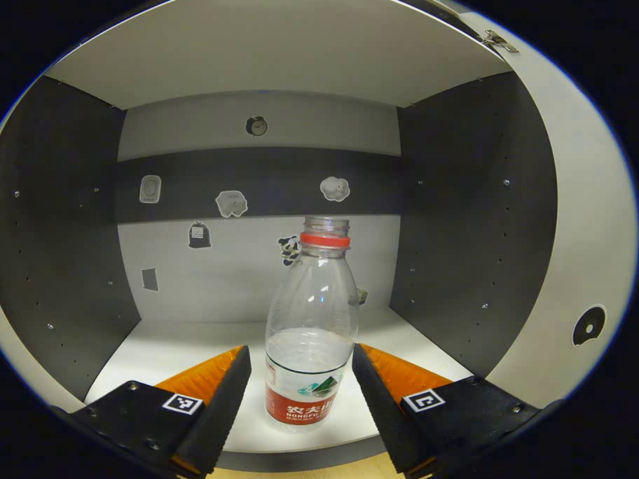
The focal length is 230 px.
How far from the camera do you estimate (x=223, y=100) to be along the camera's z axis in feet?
0.85

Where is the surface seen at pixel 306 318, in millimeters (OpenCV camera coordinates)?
(-7, 53, 124)

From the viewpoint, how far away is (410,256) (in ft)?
1.17

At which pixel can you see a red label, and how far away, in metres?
(300,405), 0.120 metres

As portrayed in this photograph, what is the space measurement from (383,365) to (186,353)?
284mm

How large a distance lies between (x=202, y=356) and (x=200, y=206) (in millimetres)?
248

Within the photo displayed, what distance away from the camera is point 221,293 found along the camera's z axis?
32.6cm

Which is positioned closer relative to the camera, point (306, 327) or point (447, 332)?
point (306, 327)

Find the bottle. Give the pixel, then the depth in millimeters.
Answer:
[310,335], 121 millimeters

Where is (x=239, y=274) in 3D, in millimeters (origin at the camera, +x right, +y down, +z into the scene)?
(-122, 62, 327)

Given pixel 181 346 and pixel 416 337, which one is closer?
pixel 181 346

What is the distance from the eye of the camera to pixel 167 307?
306 mm

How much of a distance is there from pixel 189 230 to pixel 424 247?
0.36 m

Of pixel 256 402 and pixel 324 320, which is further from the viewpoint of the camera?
pixel 256 402

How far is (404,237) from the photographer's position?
1.226 ft

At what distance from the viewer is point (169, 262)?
29.1cm

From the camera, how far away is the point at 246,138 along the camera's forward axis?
11.20 inches

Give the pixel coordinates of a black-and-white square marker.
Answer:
[182,403]

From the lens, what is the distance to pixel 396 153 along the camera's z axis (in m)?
0.35

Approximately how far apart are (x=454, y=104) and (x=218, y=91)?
0.34m
